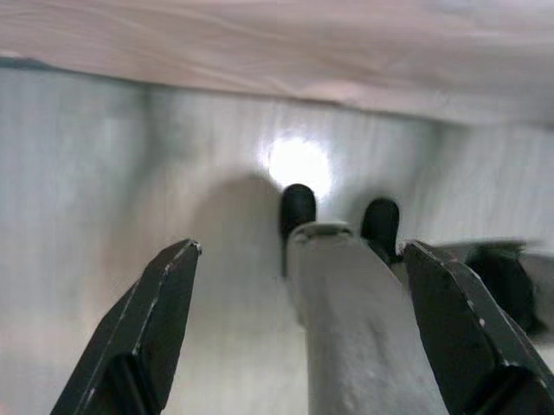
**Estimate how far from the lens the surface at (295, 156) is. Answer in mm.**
630 mm

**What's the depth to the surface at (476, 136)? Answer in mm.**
656 mm

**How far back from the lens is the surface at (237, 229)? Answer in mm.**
637 mm

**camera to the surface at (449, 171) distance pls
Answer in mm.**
661 mm

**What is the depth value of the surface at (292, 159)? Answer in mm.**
630 mm

